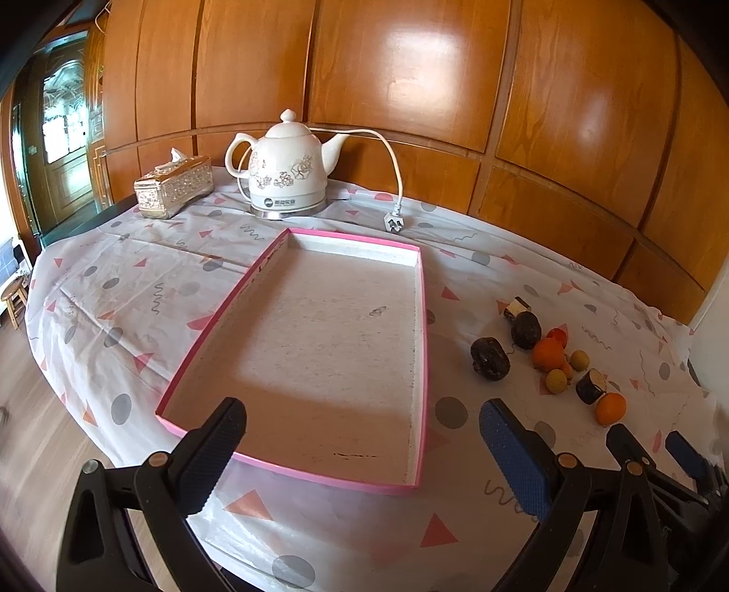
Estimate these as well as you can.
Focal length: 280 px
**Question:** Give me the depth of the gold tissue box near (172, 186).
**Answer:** 0.438 meters

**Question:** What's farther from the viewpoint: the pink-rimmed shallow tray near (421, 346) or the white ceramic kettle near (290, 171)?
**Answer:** the white ceramic kettle

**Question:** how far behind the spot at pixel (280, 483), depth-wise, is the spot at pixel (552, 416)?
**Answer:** 0.061 meters

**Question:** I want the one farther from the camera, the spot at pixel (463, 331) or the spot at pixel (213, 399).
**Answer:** the spot at pixel (463, 331)

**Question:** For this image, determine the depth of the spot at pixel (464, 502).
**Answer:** 0.159 meters

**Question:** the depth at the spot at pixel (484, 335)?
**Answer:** 0.296 meters

